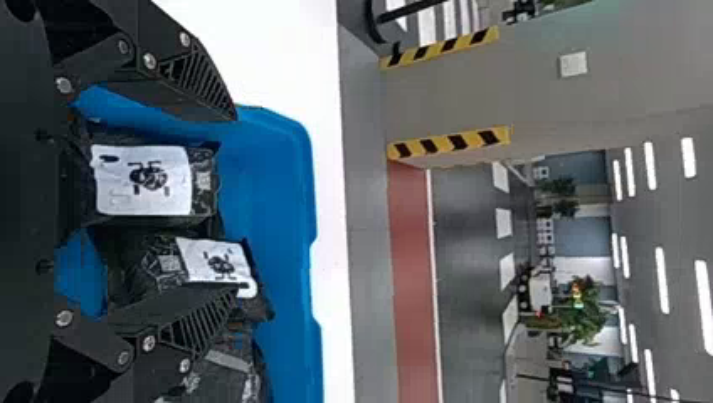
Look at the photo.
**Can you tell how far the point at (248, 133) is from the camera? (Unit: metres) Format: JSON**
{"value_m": 0.34}

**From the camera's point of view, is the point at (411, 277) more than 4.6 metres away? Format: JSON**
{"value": false}

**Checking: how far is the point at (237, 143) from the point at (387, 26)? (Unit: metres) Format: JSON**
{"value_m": 2.77}

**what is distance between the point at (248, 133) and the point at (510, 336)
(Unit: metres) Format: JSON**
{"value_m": 7.49}

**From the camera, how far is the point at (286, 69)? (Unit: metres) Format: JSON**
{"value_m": 0.47}

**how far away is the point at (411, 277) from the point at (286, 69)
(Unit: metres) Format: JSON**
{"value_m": 2.58}

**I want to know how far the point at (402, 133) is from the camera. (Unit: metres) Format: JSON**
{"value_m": 2.48}

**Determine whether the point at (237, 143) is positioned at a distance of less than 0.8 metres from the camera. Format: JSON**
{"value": true}

